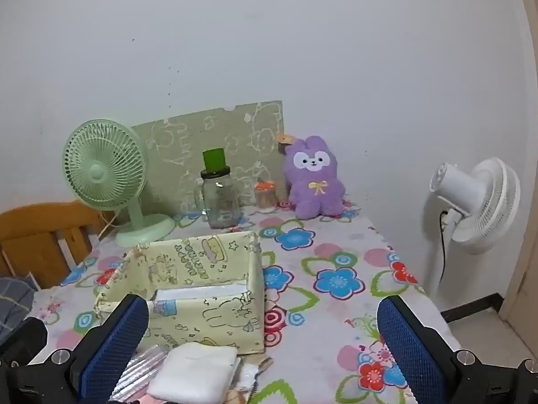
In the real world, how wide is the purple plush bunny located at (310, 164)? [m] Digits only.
0.115

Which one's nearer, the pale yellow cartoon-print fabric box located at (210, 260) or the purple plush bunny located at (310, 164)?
pale yellow cartoon-print fabric box

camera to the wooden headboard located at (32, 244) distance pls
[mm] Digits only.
800

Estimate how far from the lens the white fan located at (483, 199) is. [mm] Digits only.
572

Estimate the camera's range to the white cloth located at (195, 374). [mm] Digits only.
222

